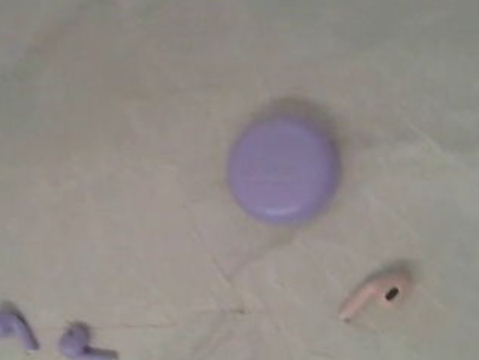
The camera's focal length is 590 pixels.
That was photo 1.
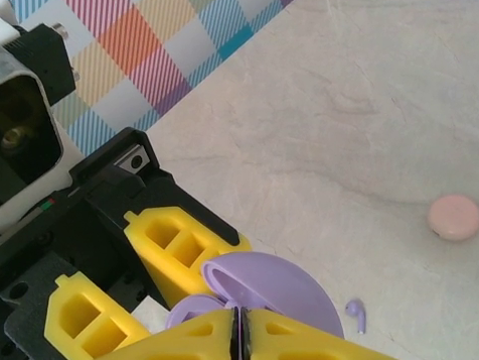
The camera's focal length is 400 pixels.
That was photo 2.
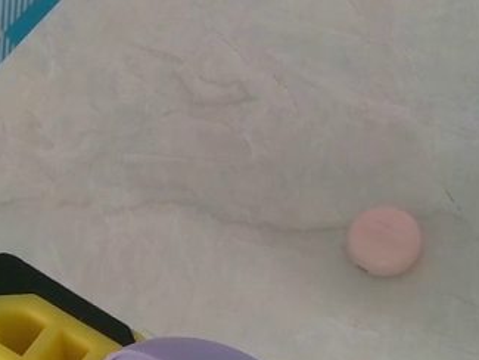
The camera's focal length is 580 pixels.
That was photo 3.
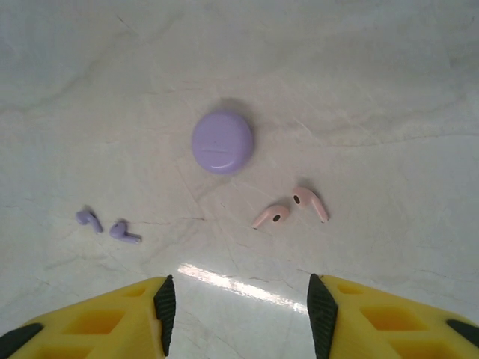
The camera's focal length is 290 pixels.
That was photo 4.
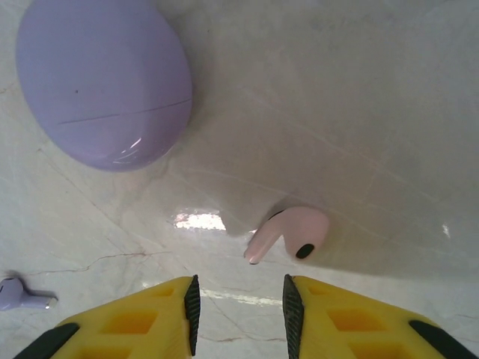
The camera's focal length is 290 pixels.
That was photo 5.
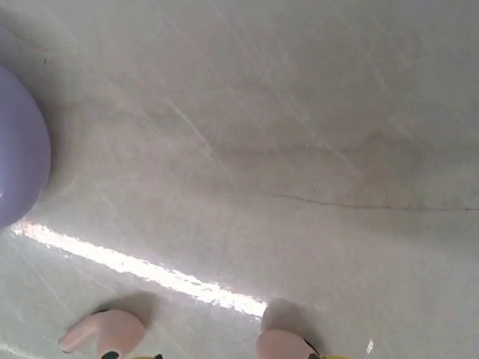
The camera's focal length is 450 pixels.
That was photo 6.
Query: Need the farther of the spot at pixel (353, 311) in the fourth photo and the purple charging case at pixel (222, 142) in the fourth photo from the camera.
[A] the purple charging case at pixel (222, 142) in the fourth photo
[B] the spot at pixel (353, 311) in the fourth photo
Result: A
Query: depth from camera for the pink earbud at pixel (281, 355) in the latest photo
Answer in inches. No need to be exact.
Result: 5 inches
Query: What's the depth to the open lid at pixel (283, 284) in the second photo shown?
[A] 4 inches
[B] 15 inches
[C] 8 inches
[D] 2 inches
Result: A
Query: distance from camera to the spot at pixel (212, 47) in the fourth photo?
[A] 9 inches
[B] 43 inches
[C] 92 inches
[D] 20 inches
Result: A
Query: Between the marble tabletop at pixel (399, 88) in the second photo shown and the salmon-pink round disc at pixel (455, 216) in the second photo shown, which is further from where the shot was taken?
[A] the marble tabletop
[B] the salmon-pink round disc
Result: A
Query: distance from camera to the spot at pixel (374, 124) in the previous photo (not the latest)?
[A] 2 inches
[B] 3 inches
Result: B
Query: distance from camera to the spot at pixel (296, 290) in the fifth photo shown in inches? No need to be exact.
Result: 3 inches
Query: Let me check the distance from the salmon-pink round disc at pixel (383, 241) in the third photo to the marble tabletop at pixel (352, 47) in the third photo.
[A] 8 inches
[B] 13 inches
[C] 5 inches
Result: A
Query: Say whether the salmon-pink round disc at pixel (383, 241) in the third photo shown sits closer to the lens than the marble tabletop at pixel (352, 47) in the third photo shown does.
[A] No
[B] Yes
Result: B
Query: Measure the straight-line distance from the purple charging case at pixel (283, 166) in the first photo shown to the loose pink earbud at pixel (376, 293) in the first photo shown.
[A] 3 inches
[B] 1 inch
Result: A
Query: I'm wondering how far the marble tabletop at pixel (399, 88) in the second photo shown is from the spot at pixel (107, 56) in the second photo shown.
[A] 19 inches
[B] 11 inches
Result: A
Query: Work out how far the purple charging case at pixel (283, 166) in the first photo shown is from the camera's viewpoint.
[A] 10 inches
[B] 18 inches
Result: A
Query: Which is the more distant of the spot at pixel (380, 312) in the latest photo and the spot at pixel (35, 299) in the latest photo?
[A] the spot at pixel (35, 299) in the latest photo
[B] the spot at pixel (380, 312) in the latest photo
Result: A
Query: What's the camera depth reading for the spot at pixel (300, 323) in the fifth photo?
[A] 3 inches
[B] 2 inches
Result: A
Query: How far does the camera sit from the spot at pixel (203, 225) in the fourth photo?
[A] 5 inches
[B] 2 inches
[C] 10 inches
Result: C
